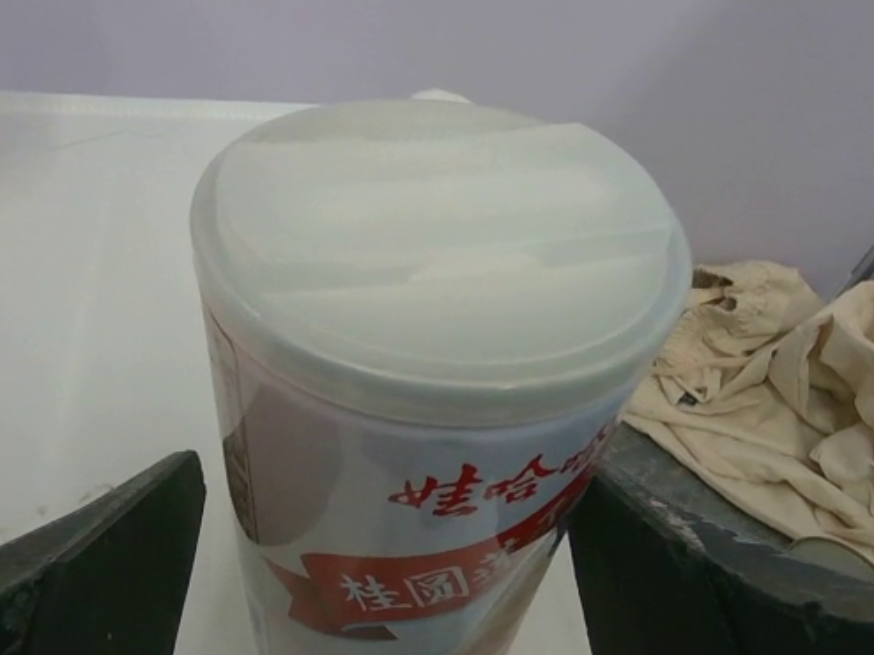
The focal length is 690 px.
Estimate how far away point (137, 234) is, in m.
0.268
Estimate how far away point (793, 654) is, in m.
0.063
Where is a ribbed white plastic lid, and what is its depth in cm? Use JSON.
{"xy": [434, 262], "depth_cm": 8.3}
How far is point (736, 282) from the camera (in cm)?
62.5
